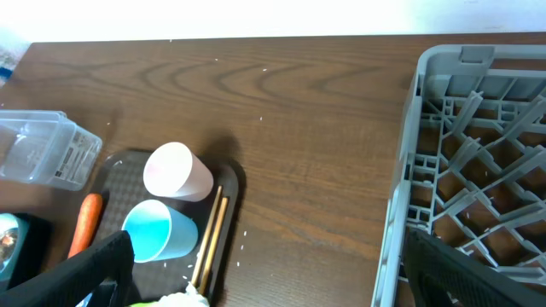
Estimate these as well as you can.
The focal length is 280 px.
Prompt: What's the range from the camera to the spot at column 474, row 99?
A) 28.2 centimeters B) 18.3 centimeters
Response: A) 28.2 centimeters

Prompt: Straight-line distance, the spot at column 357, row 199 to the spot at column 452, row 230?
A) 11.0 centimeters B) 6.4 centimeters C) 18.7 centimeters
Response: A) 11.0 centimeters

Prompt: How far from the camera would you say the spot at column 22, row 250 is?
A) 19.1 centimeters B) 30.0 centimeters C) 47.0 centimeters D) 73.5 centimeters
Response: C) 47.0 centimeters

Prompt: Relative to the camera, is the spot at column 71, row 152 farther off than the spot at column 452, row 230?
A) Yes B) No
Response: A) Yes

